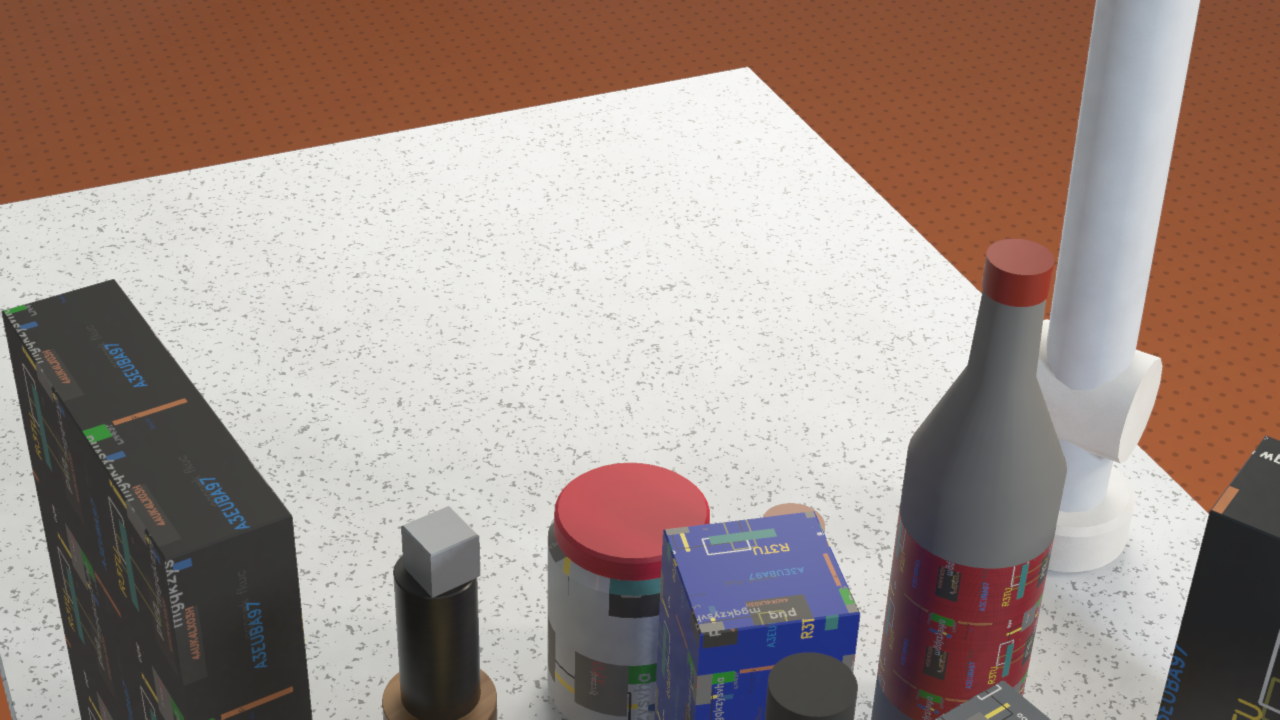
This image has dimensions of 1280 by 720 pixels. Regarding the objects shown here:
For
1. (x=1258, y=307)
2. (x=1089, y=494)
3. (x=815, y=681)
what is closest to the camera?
(x=815, y=681)

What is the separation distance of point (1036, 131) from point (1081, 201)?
2.372m

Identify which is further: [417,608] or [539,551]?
[539,551]

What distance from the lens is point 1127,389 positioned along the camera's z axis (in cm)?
109.1

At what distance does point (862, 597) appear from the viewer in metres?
1.140

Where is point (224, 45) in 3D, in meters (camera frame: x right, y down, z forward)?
(-0.742, -0.562, 3.517)

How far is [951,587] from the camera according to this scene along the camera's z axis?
3.099 feet

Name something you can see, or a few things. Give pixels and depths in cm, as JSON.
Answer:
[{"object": "cube", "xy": [440, 551], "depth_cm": 90.9}, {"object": "cylinder", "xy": [437, 648], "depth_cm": 94.1}]

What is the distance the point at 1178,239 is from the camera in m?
3.069

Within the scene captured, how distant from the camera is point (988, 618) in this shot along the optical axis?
952 mm

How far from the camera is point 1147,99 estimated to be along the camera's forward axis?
0.976 metres

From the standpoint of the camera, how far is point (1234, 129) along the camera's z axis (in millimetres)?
3365

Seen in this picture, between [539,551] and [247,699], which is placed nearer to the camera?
[247,699]

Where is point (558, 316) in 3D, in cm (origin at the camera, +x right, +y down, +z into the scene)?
(-5.6, -3.0, 136.5)

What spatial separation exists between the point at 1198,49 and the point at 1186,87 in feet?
0.529

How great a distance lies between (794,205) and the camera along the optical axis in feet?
4.902

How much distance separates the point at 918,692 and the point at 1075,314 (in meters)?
0.230

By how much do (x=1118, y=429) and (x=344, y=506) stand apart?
45.9cm
